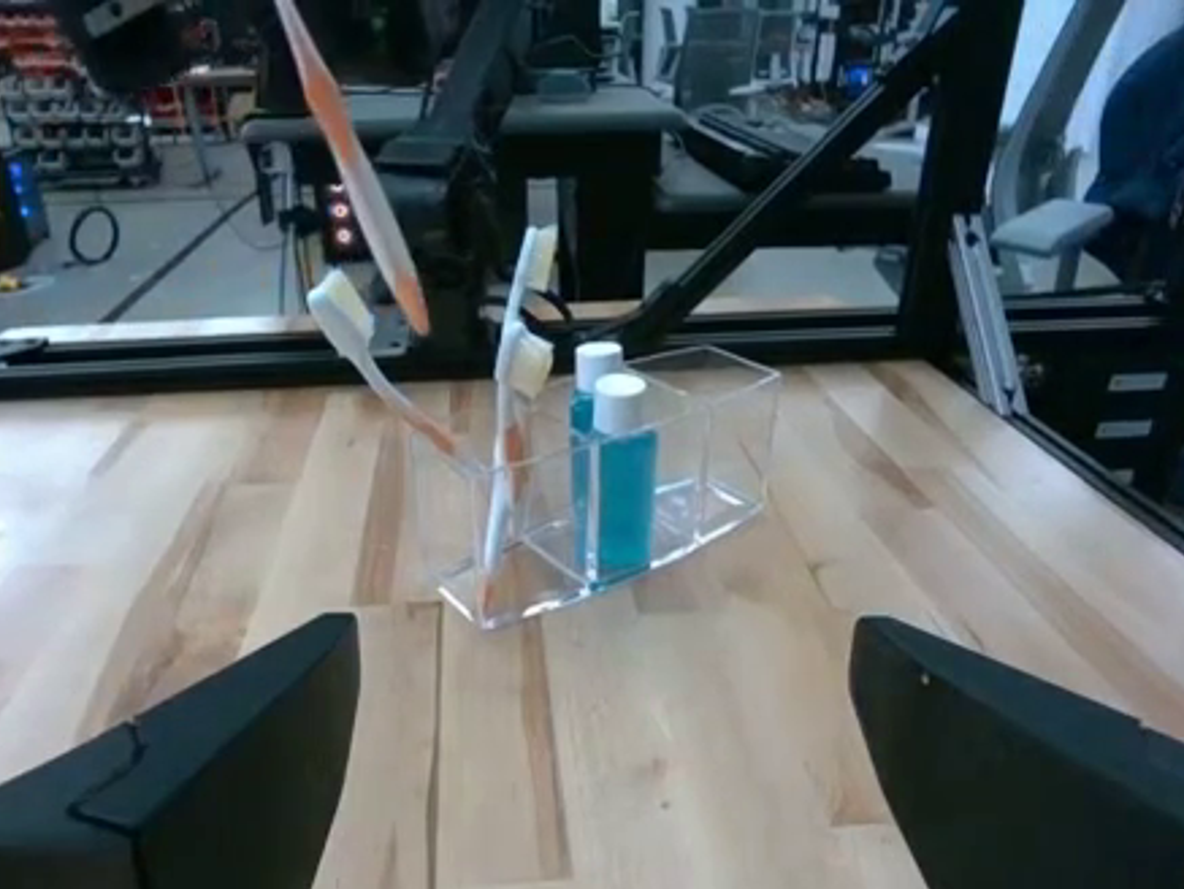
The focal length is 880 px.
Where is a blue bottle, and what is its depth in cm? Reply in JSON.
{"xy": [624, 472], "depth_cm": 39.6}
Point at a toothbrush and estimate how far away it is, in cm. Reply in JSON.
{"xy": [524, 350], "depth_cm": 36.8}
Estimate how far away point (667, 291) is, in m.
0.63
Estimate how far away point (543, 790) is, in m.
0.30
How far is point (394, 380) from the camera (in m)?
0.65
